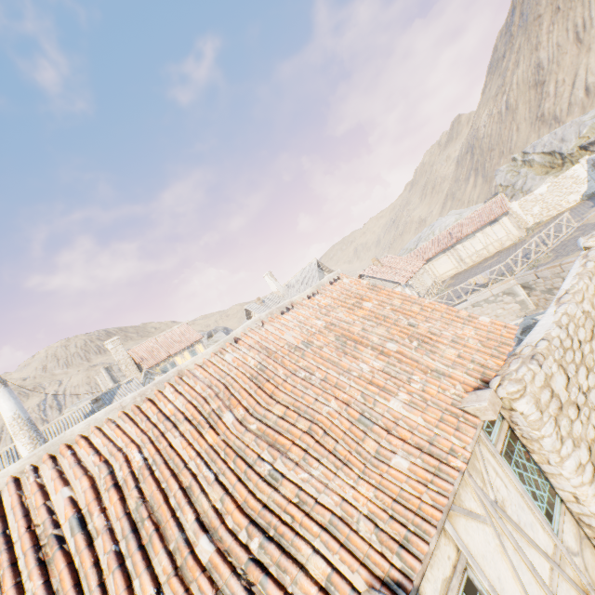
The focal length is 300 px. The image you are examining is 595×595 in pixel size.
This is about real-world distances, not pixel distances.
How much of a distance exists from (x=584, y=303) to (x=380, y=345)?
414 centimetres

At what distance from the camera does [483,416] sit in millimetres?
4145

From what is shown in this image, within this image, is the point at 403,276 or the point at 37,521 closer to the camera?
the point at 37,521

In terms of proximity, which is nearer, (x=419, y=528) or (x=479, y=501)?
(x=419, y=528)

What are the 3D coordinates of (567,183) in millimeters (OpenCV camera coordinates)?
(24894, -10497, 27422)

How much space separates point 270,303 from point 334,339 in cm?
2879

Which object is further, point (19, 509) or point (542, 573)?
point (542, 573)

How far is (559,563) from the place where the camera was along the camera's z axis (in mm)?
3893

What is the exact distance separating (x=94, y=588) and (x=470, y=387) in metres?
5.11

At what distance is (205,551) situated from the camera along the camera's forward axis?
2982 mm

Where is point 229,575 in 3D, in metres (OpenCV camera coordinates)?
(-0.64, 2.61, 2.79)

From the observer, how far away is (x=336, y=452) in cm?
386

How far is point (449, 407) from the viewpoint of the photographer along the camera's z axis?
4316 millimetres

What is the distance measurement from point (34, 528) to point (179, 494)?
5.05 ft

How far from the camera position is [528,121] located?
53719 mm

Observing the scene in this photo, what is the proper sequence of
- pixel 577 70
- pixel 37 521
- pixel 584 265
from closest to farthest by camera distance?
pixel 37 521, pixel 584 265, pixel 577 70

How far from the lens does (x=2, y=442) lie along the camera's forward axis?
248ft

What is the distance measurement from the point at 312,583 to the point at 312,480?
91cm

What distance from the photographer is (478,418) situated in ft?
13.5

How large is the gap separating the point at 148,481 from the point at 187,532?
2.70 feet

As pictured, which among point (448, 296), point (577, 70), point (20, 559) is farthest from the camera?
point (577, 70)

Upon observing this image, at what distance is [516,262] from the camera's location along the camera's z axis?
21.9 metres

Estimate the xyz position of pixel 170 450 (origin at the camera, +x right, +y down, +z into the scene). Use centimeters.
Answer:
(-168, 202, 394)
